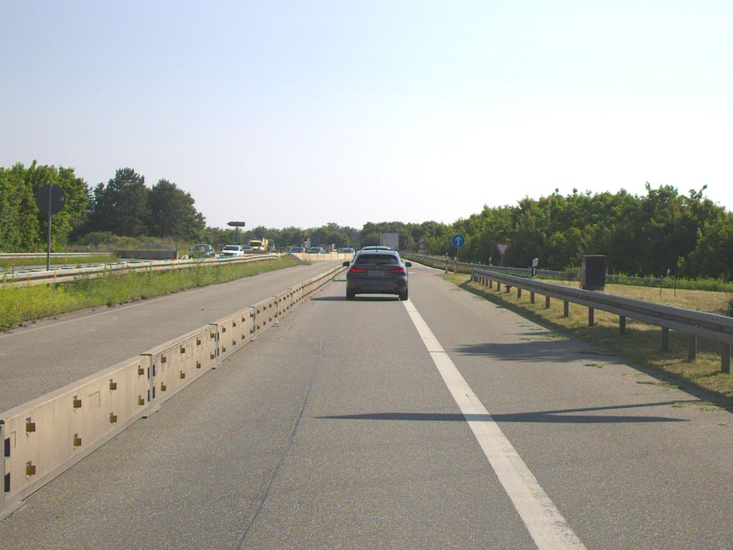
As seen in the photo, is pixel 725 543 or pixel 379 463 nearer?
pixel 725 543

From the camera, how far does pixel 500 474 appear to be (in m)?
11.4

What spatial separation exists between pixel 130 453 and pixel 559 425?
413 cm

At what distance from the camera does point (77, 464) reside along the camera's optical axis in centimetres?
1101

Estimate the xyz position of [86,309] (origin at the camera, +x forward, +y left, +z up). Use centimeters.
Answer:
(3619, 611, -76)

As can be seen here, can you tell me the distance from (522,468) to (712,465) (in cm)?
142

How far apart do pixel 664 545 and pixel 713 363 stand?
13.6 m

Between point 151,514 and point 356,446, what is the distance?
341cm

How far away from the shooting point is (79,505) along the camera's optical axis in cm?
999

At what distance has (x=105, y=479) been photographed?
1114cm

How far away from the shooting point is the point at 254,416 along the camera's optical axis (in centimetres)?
1533

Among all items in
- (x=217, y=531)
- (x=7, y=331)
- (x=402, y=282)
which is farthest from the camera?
(x=402, y=282)

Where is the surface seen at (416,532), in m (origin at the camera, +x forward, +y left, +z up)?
(9.23, -0.28, -1.43)

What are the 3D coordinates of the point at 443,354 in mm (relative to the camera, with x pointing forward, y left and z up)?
(24311, -1135, -1164)

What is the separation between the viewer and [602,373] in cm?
2079

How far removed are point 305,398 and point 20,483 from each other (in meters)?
7.95

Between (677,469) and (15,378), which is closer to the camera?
(677,469)

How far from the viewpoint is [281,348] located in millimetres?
25309

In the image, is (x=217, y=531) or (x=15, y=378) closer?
(x=217, y=531)

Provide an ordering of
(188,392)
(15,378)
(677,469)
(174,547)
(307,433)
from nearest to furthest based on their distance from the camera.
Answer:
(174,547), (677,469), (307,433), (188,392), (15,378)

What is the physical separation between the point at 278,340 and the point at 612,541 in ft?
59.9

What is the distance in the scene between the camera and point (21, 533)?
29.7 feet

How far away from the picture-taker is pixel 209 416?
15507 millimetres
